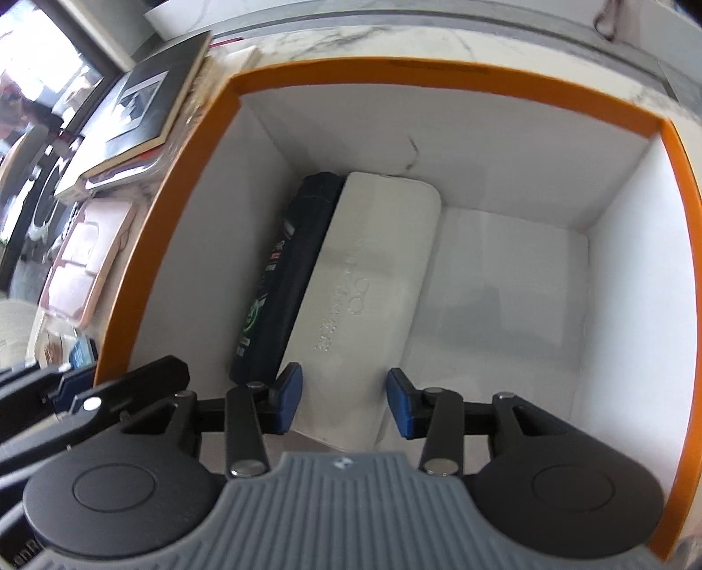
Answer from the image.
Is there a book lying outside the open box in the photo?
Yes, there is.

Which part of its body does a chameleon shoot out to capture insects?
A chameleon shoots out its long, sticky tongue to capture insects.

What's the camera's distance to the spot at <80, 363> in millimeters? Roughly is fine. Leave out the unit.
239

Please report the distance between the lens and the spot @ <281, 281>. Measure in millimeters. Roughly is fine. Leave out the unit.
178

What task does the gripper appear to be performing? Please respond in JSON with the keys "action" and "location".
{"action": "picking up or placing a whitish case", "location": "inside an open box"}

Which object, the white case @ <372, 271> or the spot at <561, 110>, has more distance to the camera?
white case @ <372, 271>

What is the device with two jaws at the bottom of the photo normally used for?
It is normally used for grasping, holding and moving objects.

